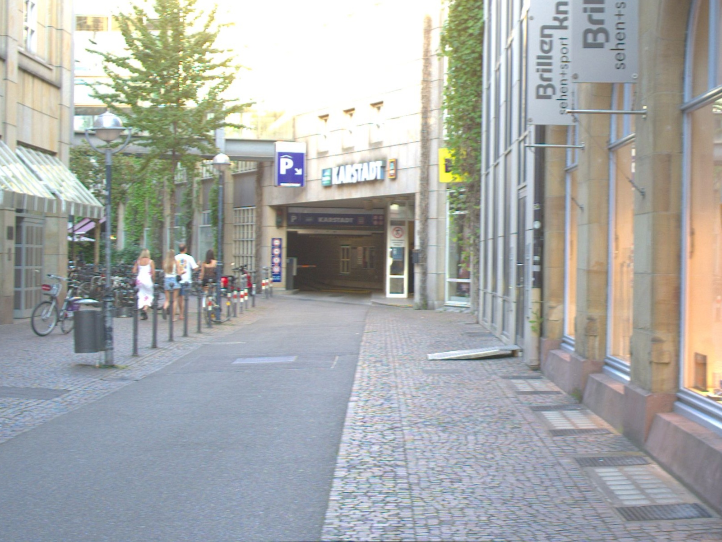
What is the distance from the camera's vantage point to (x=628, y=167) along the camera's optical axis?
49.2 feet

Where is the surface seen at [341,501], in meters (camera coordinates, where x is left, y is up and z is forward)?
(0.12, -1.40, 9.51)

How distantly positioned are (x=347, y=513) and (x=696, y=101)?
13.8 feet

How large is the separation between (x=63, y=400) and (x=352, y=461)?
6.49 m

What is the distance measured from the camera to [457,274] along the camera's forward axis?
42.2 meters

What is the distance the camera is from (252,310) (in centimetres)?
4013

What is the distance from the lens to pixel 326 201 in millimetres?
52957

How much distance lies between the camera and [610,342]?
15083mm

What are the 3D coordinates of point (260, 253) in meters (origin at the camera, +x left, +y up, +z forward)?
(3.94, 0.70, 60.48)

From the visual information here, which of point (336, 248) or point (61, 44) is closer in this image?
point (61, 44)

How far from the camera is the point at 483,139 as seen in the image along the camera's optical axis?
33.3 meters

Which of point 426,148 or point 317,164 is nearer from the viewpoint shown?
point 426,148

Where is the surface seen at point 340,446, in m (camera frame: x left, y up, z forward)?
(0.16, -1.37, 12.15)

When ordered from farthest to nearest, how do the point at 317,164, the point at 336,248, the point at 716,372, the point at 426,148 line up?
the point at 336,248
the point at 317,164
the point at 426,148
the point at 716,372

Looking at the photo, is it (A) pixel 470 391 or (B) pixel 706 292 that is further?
(A) pixel 470 391

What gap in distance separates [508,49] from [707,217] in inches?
704

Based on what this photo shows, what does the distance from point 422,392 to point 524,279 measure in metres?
6.97

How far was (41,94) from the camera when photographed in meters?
34.0

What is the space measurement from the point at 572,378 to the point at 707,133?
6782 mm

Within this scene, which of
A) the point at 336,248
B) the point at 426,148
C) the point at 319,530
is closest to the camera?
the point at 319,530

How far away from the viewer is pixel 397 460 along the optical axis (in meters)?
11.4

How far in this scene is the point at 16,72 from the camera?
31.9 metres

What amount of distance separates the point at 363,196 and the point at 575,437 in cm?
3639
